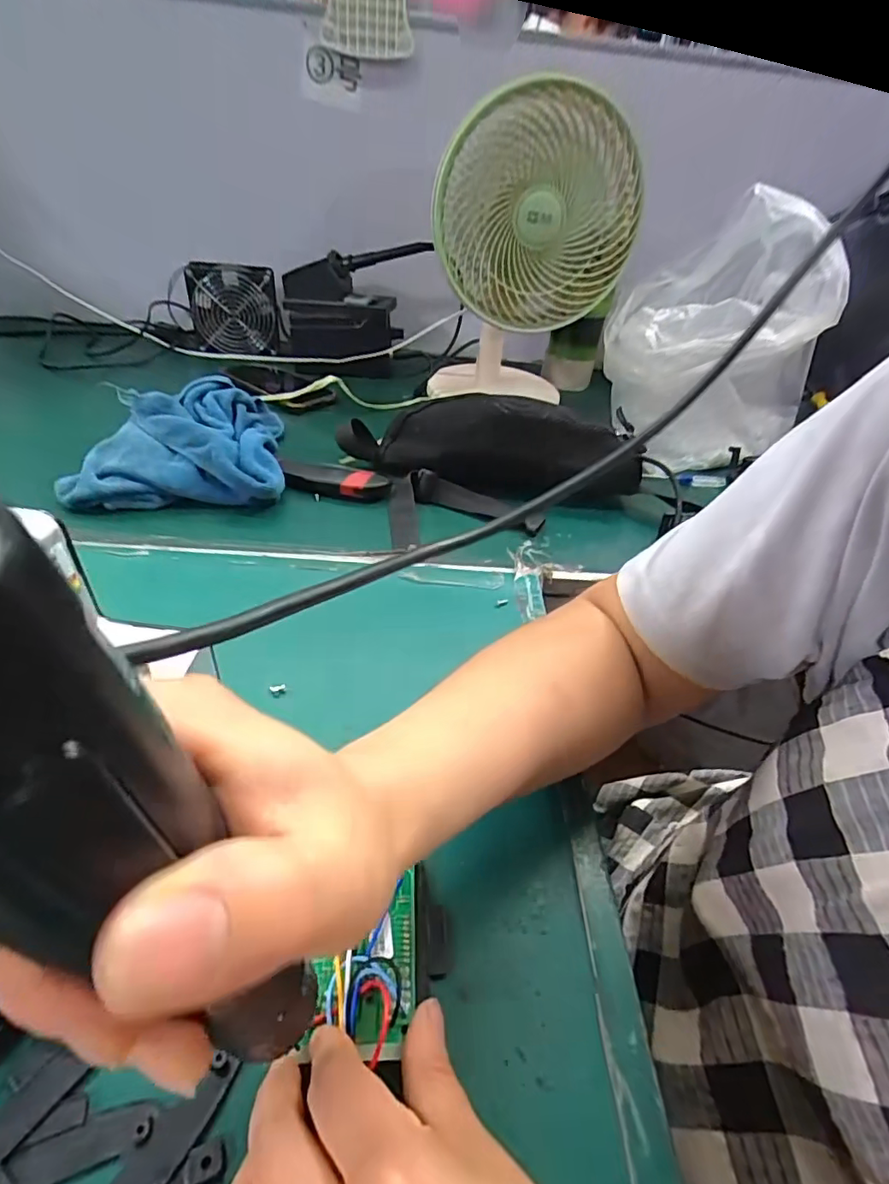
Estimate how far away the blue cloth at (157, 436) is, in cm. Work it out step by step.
Endpoints: (54, 485), (284, 478)
Actual size ≈ 23.8 cm
Size in the image = √((284 − 54)² + (485 − 478)²) = 230 px
Focal length ≈ 550 px
Depth = focal length × actual size / size in the image = 550 × 23.8 / 230 = 56.9 cm
